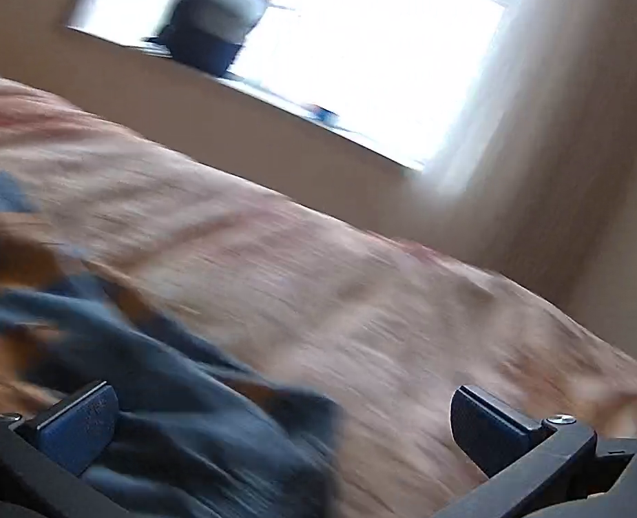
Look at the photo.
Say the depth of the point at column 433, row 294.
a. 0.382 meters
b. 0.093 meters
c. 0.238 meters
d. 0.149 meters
a.
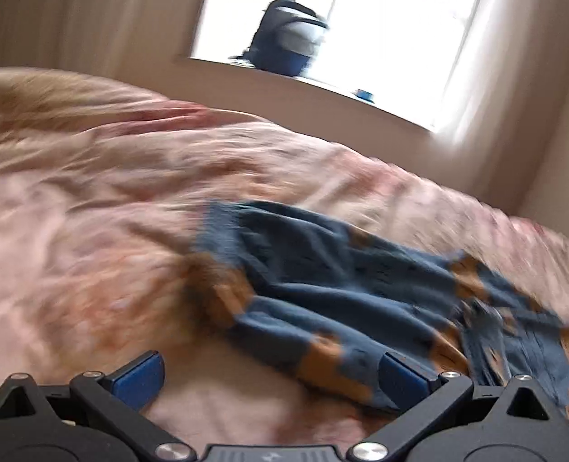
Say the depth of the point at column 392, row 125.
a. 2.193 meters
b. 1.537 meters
b.
